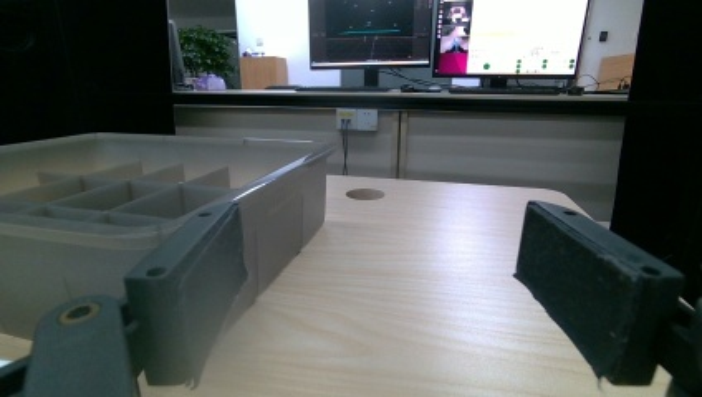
the bin at (125, 207) distance to camera: 0.3 m
viewer distance to the spot at (55, 95): 1.2 m
the spot at (93, 71) depth: 1.2 m
